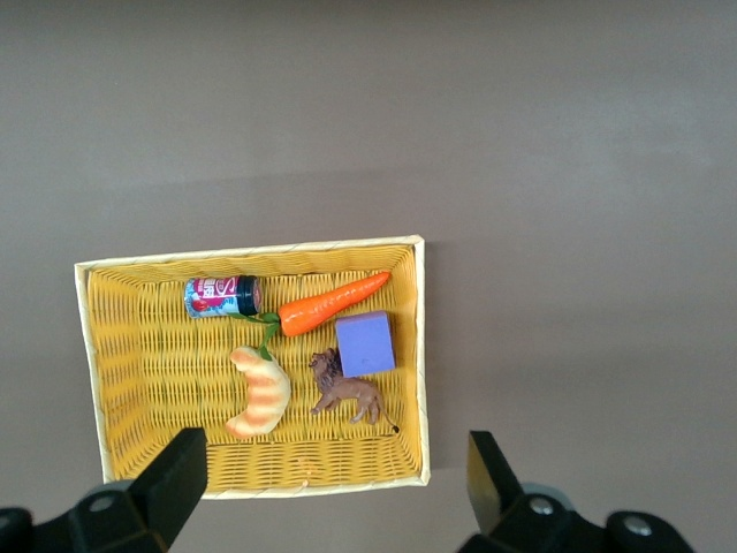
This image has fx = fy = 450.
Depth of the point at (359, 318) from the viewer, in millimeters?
around 509 mm

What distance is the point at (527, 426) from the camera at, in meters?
around 0.578 m

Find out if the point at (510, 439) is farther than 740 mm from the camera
no

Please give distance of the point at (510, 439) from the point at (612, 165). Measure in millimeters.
around 370 mm

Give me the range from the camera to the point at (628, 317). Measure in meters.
around 0.564 m

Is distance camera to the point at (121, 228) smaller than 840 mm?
yes

